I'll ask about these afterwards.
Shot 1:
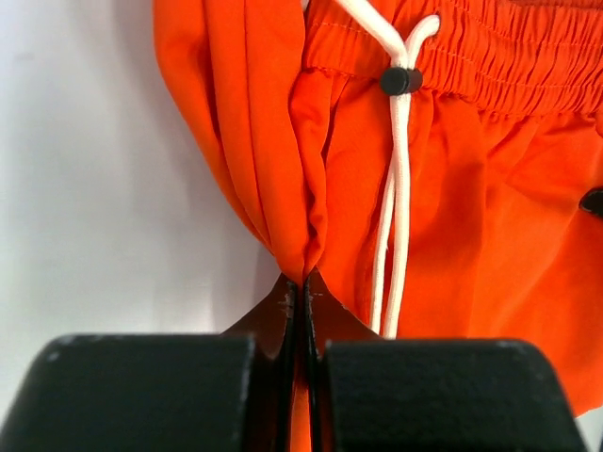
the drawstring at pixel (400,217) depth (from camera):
155 mm
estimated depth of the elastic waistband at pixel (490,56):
163 mm
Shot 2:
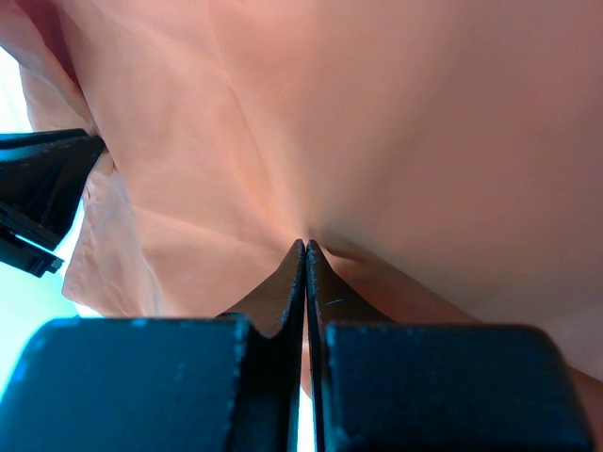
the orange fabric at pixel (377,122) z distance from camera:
114 mm
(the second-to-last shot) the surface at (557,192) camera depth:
191 mm
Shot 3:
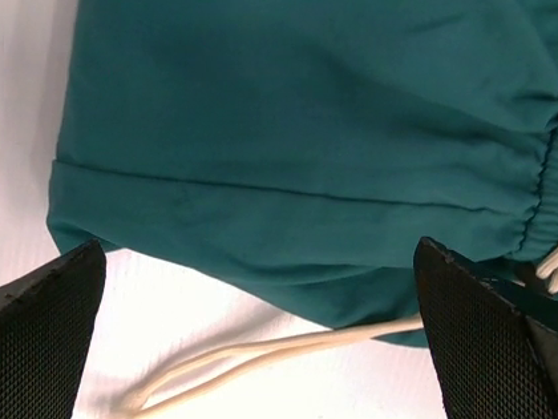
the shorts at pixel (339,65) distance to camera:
209 mm
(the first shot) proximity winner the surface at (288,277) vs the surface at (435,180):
The surface at (288,277)
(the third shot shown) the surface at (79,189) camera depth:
195 mm
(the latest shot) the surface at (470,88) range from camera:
219 mm
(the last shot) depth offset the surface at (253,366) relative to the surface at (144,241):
60 mm
